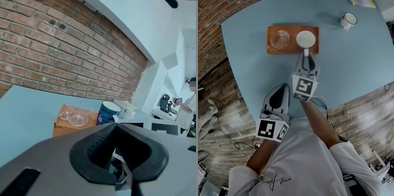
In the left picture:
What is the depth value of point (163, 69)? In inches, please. 34.9 inches.
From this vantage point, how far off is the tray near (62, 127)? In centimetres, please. 24.0 centimetres.
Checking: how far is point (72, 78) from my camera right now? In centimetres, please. 58.7 centimetres.
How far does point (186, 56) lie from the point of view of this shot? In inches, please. 67.4 inches.
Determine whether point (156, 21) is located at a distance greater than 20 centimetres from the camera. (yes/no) Yes.
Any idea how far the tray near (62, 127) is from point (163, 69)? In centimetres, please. 131.7 centimetres.
